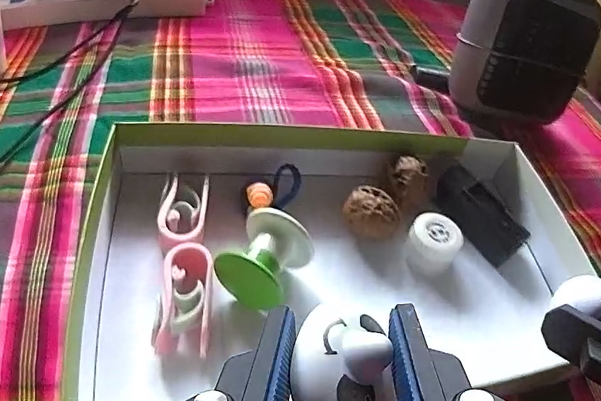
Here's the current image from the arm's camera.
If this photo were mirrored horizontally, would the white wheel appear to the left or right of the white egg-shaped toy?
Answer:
left
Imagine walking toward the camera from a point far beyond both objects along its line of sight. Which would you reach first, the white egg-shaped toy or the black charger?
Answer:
the black charger
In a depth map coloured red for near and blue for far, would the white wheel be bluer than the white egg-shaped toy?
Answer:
yes
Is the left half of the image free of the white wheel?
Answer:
yes
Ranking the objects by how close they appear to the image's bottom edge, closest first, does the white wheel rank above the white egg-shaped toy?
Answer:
no
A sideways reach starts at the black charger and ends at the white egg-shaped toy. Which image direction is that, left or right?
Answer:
left
